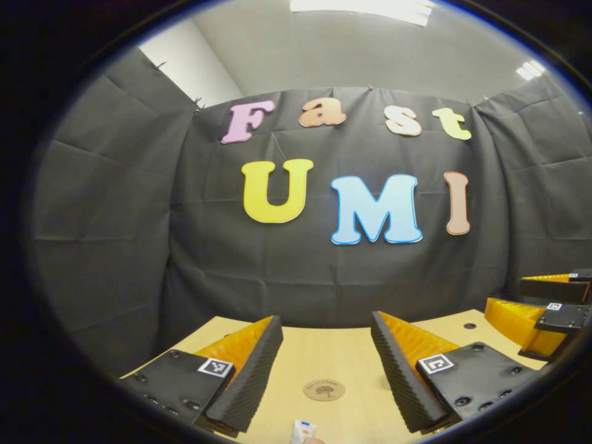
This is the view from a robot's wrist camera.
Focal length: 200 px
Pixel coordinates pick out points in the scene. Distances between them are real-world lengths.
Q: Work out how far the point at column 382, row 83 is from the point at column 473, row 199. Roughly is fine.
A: about 173 cm
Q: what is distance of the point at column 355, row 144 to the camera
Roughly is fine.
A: about 94 cm
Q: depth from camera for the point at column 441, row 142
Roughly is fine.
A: about 84 cm
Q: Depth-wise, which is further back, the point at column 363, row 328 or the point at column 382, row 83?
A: the point at column 382, row 83
